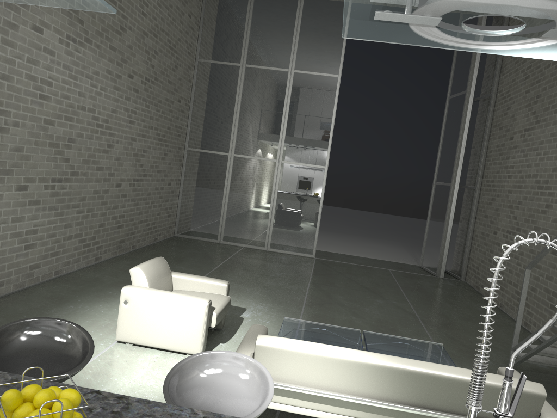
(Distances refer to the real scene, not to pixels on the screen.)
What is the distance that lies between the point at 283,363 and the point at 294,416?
0.73 metres

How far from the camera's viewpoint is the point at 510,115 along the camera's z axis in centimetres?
904

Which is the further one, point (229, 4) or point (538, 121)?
point (229, 4)

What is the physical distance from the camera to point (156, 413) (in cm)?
150

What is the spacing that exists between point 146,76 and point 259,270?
3.89 m

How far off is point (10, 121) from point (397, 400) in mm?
4602

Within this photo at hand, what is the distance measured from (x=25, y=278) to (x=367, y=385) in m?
4.45

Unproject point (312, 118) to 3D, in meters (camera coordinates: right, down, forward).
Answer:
(0.74, -1.97, 10.51)

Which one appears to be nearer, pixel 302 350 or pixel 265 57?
pixel 302 350

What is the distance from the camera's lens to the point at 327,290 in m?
7.77

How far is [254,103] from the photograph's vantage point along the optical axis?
1063 cm

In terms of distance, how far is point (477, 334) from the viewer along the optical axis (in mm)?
6398

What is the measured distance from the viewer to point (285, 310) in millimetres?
6306

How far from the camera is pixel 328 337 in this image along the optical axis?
4.66 metres

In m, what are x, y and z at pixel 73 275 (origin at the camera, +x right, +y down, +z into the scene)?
(-2.80, 0.91, 6.57)

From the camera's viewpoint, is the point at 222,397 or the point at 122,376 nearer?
the point at 222,397

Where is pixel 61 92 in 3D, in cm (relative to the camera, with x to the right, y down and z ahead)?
(-265, -141, 588)

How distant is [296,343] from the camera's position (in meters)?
3.09

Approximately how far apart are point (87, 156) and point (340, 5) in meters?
6.45

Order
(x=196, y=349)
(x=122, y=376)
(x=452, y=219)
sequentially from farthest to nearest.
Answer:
(x=452, y=219) > (x=196, y=349) > (x=122, y=376)

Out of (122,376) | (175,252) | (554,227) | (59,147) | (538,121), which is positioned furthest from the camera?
(175,252)

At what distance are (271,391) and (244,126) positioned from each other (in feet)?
29.8

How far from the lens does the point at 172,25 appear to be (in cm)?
909
